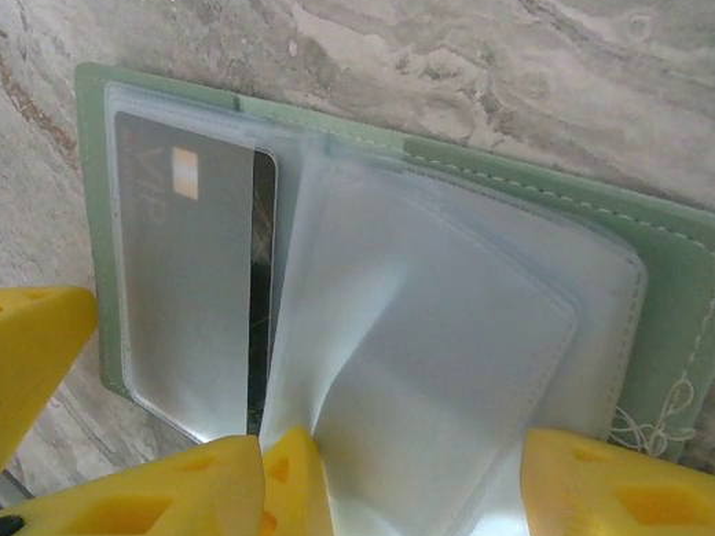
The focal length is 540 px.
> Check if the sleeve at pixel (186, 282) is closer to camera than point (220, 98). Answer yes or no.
No.
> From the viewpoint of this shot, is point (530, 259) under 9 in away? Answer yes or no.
Yes.
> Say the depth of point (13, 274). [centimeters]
23.0 cm.
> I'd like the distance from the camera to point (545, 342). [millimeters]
91 mm.
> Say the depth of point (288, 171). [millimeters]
118 mm.
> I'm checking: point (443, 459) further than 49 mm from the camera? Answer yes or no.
Yes.
